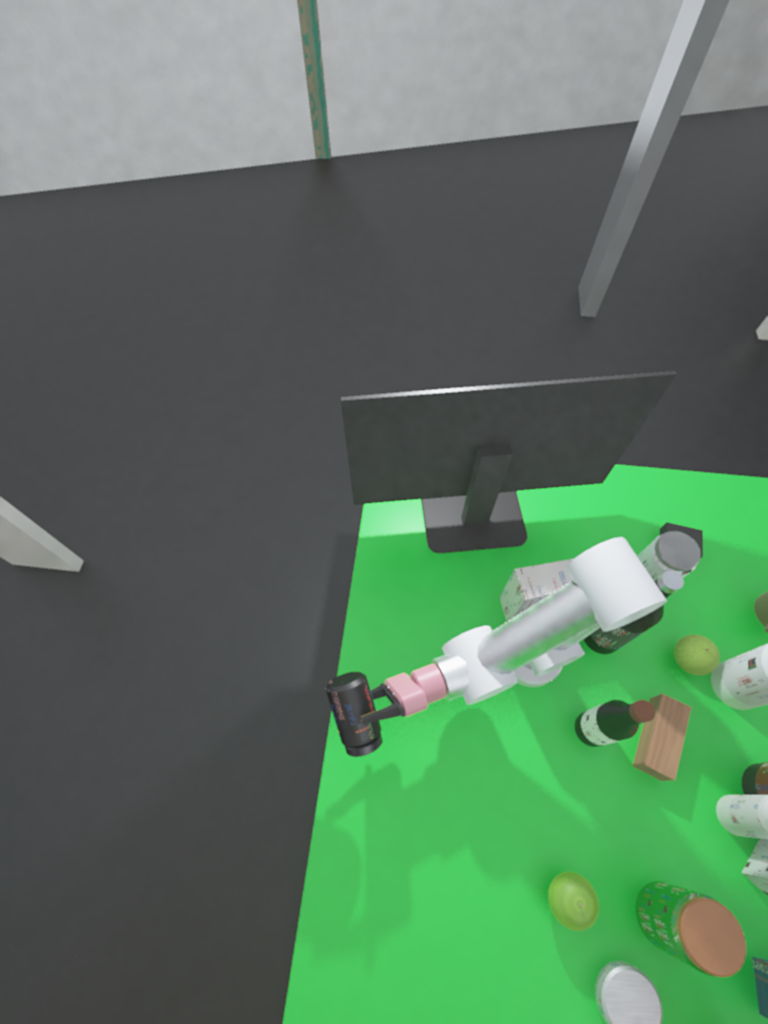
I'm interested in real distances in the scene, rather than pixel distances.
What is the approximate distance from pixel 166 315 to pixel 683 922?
261.9 centimetres

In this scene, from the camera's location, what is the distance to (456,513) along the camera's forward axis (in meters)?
1.16

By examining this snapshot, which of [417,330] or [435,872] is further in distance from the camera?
[417,330]

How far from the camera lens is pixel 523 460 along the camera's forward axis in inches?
38.67

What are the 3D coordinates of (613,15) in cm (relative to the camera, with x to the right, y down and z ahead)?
(117.1, -253.4, 267.2)

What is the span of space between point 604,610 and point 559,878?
458 mm

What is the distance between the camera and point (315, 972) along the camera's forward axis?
0.80 m

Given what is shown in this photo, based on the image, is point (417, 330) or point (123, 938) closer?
point (123, 938)

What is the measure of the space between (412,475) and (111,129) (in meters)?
2.93

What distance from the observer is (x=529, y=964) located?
79.9cm

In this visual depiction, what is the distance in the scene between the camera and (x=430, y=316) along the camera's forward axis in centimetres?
236.0

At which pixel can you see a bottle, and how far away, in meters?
[612,721], 0.814 meters

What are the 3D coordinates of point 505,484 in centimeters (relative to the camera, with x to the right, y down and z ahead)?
(24.5, -5.5, 105.4)

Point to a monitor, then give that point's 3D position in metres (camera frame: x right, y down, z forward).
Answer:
(482, 446), at (0.173, -0.115, 0.921)

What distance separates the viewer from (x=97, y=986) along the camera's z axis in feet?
4.15

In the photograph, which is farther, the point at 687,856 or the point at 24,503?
the point at 24,503

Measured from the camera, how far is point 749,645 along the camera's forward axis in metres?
1.03

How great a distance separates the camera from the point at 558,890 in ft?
2.62

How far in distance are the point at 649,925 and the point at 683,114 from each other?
13.452ft
